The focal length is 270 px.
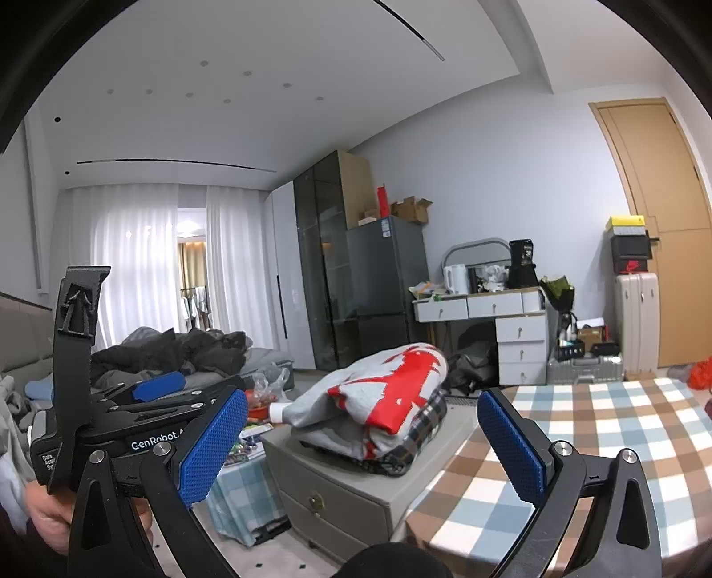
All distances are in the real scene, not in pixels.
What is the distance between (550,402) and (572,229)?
5.535 ft

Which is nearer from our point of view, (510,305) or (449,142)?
(510,305)

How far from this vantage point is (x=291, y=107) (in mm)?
1795

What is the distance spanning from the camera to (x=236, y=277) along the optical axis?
2.872m

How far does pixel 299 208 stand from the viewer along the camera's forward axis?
2.823m

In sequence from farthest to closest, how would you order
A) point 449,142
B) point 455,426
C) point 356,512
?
point 449,142
point 455,426
point 356,512

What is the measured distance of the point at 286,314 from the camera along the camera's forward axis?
3.031 meters

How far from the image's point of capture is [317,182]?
2.622 meters

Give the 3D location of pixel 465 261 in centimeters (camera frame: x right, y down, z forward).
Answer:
(87.2, -38.7, 216.9)

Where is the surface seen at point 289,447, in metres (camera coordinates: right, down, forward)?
(-0.169, 0.328, 0.570)

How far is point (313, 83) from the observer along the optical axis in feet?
5.149

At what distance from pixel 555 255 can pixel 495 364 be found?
0.975 m

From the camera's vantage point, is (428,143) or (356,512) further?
(428,143)

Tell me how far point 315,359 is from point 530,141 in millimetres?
2986

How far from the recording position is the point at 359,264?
7.613ft

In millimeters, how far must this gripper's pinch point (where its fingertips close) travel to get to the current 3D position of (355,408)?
300

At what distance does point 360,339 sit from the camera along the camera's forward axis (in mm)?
2398

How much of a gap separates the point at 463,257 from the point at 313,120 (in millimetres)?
1840

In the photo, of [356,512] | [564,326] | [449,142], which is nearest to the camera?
[356,512]

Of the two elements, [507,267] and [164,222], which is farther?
[164,222]

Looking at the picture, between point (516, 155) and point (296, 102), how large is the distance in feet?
6.212

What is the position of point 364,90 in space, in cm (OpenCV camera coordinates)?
(2.3, -181.5, 175.5)

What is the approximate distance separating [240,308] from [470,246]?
8.032 feet

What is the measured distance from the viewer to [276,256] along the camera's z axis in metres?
3.102

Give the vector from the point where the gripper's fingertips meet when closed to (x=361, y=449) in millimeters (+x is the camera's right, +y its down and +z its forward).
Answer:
(-2, 207, 298)

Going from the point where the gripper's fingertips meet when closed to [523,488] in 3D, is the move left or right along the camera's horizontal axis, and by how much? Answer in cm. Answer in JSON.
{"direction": "right", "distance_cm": 6.0}

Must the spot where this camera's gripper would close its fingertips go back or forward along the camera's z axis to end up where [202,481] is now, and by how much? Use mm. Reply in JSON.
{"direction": "back", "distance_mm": 56}
